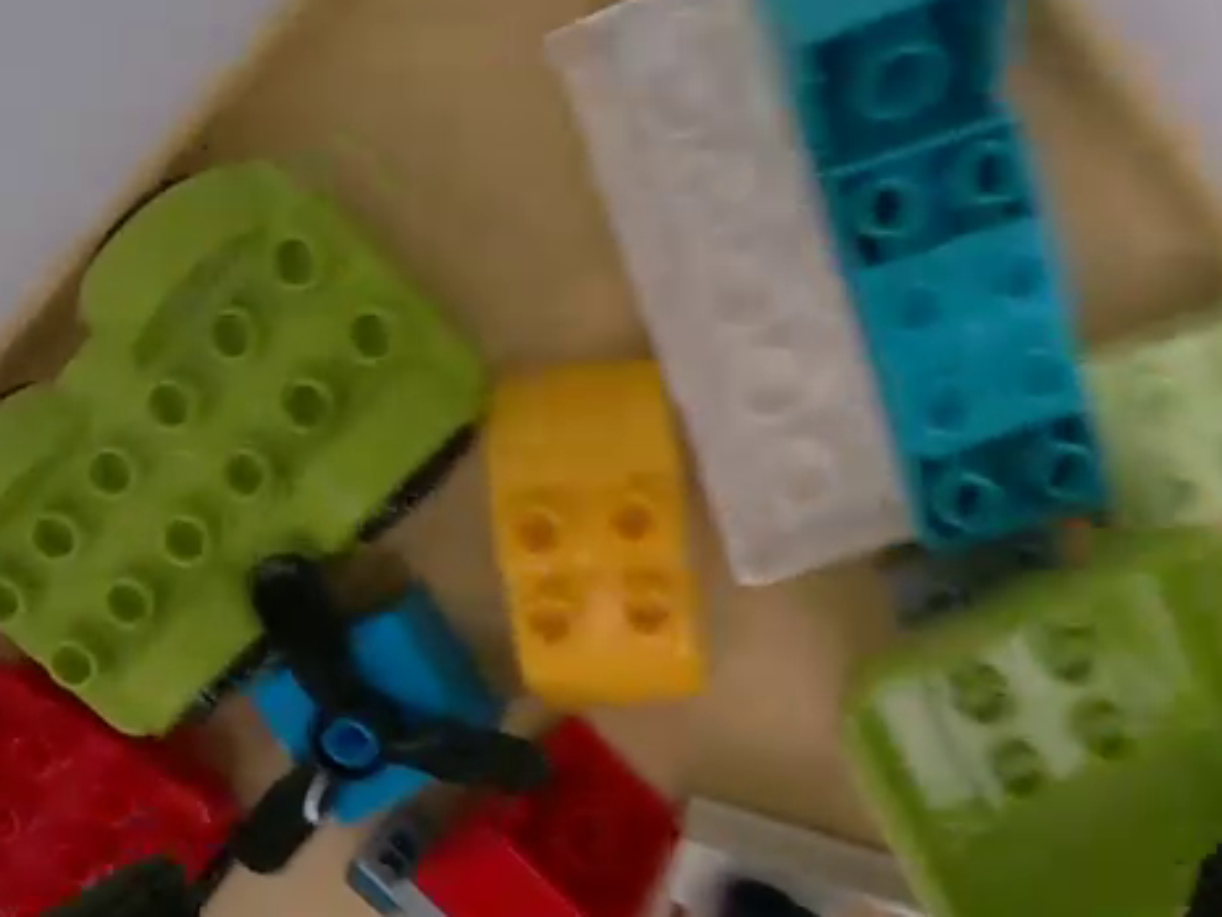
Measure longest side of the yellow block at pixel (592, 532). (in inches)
2.4 inches
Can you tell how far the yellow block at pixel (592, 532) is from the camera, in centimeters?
17.6 centimeters
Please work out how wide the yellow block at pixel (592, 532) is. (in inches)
1.3 inches
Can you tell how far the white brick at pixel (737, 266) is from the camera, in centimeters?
17.2 centimeters
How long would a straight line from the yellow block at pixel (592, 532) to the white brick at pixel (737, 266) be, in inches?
2.0 inches
